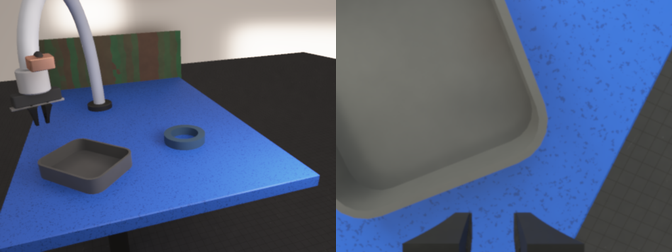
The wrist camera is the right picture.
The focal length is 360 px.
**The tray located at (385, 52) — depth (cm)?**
Approx. 23.6 cm

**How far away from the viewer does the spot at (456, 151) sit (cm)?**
Approx. 25.4 cm

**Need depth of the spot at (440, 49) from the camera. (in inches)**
Approx. 9.4 in

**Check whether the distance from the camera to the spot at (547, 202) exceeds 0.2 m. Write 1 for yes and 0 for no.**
1

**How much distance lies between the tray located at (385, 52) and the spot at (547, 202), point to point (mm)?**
Approx. 155 mm

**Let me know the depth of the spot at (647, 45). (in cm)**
Approx. 24.7 cm

